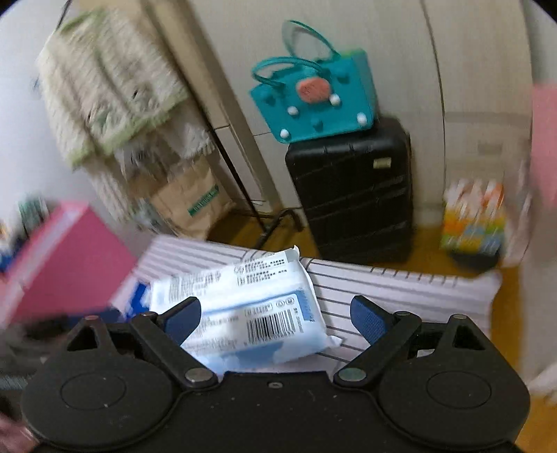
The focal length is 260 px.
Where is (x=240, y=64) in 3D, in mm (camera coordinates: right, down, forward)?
(-120, -604, 732)

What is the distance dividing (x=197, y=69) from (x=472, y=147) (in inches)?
43.50

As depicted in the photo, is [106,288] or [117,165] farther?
[117,165]

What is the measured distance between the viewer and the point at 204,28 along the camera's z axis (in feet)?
2.11

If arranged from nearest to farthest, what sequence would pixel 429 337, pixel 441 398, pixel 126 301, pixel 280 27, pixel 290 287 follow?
pixel 441 398 → pixel 429 337 → pixel 290 287 → pixel 126 301 → pixel 280 27

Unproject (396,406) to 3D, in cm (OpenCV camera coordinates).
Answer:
(2.5, 3.3, 4.0)

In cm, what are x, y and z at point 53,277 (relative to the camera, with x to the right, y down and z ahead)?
(-25.9, 4.3, 21.8)

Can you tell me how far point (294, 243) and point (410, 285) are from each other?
102.2 centimetres

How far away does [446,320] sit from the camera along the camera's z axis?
0.467 feet

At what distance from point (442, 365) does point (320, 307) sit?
0.14 m

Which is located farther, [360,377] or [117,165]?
[117,165]

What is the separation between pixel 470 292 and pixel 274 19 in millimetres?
843

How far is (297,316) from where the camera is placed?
166mm

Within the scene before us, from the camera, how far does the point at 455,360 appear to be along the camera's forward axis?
5.0cm

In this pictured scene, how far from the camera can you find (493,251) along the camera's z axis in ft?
2.35

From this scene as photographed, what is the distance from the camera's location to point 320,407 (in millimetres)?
45

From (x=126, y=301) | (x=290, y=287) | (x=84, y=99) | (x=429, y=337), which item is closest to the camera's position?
(x=429, y=337)

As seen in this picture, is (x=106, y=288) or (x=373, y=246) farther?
(x=373, y=246)

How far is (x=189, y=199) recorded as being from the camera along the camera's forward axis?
1103 mm

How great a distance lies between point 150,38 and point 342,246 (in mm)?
1167

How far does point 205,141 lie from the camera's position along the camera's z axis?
114.9 cm

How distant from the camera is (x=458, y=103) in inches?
21.81

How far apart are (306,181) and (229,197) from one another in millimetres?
642
